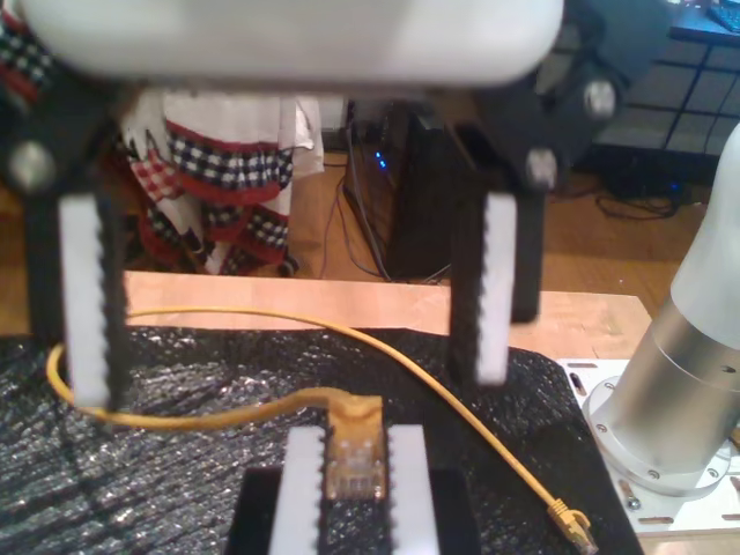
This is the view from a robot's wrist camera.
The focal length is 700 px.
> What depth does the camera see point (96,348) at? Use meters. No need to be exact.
0.14
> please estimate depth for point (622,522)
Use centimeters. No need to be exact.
48
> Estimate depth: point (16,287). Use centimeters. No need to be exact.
182
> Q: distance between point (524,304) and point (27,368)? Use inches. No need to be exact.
17
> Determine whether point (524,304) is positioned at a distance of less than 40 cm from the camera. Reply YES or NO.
YES.
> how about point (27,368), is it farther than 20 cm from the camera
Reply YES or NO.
YES.
